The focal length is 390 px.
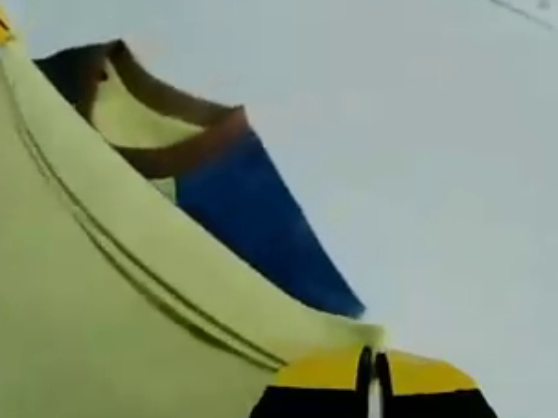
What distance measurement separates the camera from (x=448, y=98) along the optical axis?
8.07 inches

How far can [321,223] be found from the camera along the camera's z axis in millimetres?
176

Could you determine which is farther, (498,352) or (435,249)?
(435,249)

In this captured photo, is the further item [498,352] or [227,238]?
[227,238]

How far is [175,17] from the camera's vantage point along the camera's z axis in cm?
28.1

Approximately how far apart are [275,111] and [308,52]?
55 mm

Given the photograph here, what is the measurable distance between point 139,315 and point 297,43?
191 millimetres

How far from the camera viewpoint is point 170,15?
28.4 centimetres

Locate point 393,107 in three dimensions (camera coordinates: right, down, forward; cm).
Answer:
(6.3, -5.7, 20.6)

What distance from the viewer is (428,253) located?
162 millimetres

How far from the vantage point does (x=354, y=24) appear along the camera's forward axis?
24.9 cm

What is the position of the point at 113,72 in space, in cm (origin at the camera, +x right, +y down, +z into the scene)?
(-11.9, -8.9, 24.3)

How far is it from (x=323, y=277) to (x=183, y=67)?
0.561 feet

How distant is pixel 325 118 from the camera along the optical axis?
20.7cm

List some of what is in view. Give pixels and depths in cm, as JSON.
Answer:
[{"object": "blue panel", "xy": [262, 225], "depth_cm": 17.3}, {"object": "yellow cloth", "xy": [50, 288], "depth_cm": 17.2}]

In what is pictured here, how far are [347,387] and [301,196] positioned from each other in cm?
11.0

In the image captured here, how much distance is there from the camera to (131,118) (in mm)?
221

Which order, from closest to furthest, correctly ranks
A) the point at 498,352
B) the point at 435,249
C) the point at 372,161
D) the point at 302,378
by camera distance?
1. the point at 302,378
2. the point at 498,352
3. the point at 435,249
4. the point at 372,161
